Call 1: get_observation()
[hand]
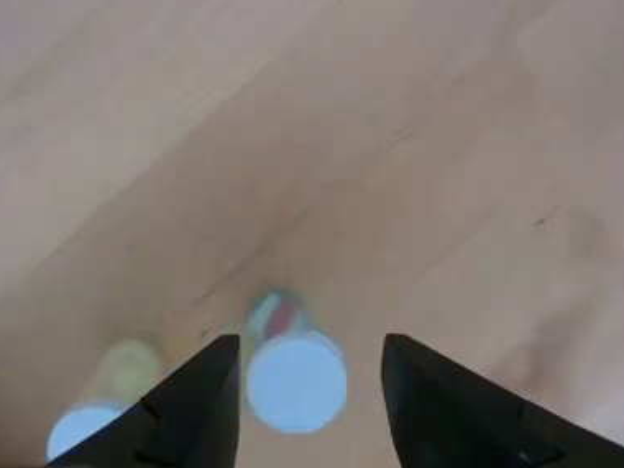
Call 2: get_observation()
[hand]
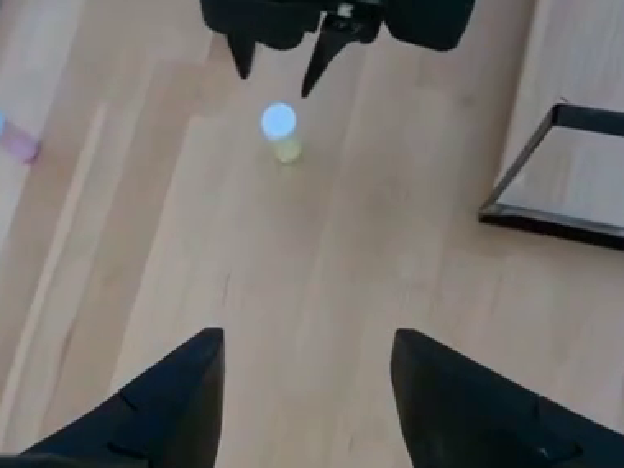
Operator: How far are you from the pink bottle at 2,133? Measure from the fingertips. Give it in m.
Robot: 0.433 metres.
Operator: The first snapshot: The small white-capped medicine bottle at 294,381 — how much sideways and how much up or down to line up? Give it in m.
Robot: 0.001 metres left and 0.019 metres down.
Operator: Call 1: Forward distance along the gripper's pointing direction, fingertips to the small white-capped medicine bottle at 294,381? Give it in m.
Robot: 0.023 metres.
